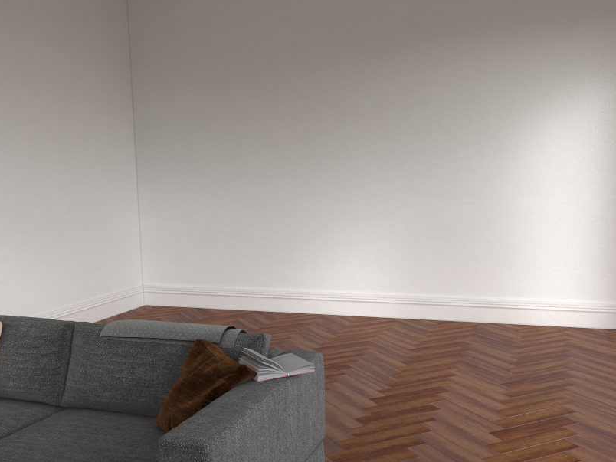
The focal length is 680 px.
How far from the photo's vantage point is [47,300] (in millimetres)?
6567

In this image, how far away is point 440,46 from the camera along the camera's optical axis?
6684mm

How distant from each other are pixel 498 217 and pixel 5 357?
469 cm

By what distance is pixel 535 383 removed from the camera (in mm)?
4810

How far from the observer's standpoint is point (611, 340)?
595 cm

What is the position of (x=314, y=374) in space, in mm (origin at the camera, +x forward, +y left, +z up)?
(3241, -31, -689)

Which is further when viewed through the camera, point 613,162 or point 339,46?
point 339,46

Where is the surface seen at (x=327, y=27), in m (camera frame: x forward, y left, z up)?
(7.05, -0.20, 2.09)

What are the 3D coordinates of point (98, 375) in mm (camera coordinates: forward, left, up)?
(3376, 1051, -723)

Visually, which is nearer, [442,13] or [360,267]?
[442,13]

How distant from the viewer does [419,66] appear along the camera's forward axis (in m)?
6.77

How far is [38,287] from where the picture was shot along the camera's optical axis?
6451 mm

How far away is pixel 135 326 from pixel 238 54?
4.66m

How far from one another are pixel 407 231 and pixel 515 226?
1.05 meters

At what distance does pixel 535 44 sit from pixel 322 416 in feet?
14.8

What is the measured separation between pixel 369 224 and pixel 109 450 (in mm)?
4622

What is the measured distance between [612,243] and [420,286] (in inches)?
72.8

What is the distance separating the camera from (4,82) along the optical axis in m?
6.07

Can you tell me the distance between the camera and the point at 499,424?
404 cm

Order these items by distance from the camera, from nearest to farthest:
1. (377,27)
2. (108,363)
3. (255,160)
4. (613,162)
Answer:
1. (108,363)
2. (613,162)
3. (377,27)
4. (255,160)

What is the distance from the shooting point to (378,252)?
7075mm

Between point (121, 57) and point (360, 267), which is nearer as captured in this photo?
point (360, 267)

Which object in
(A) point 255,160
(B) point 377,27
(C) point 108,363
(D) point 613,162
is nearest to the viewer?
(C) point 108,363
